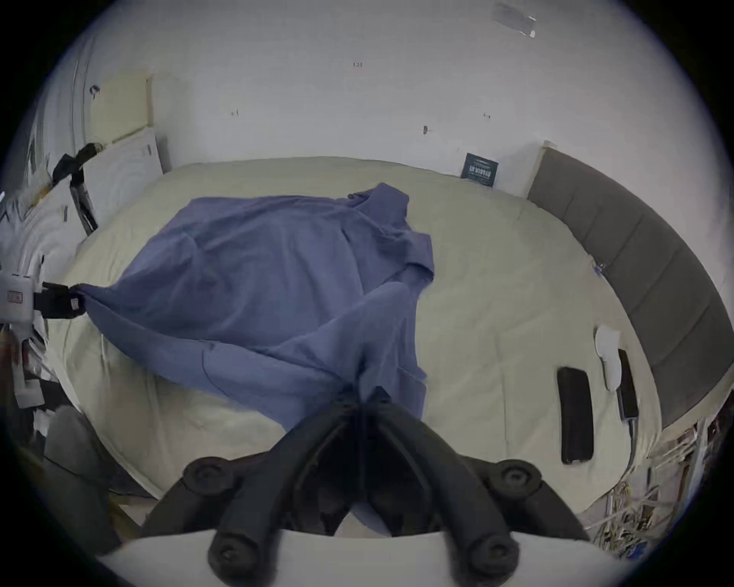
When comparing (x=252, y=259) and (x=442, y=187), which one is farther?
(x=442, y=187)

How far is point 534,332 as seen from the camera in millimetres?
273

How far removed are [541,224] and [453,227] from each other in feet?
1.298

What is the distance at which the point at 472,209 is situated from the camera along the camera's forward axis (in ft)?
1.817

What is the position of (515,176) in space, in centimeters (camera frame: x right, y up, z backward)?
(77.2, 61.2, -85.0)

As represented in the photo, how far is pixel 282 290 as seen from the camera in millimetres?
267

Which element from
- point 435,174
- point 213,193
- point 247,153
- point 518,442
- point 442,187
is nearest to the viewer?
point 518,442

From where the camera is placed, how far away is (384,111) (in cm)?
74.8

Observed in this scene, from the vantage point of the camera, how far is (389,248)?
0.337m

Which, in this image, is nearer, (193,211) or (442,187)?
(193,211)

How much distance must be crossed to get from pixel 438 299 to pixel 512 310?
0.132 meters

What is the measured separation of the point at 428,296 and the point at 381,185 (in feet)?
0.874

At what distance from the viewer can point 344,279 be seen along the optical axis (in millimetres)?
286

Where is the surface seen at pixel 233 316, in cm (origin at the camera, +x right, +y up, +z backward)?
(-15.9, -2.7, -22.7)

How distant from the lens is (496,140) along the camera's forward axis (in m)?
0.751

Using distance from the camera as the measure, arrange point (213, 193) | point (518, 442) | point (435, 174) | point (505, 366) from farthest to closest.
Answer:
point (435, 174)
point (213, 193)
point (505, 366)
point (518, 442)

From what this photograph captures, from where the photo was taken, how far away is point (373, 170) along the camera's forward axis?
0.733 meters

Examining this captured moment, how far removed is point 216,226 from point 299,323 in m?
0.285

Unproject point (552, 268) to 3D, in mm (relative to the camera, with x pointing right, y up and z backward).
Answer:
(431, 59, -382)

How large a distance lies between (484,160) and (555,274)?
78.6 centimetres

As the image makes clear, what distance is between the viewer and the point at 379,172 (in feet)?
2.353

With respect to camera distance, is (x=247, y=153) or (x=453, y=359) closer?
(x=453, y=359)

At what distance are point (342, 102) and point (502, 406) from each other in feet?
3.801
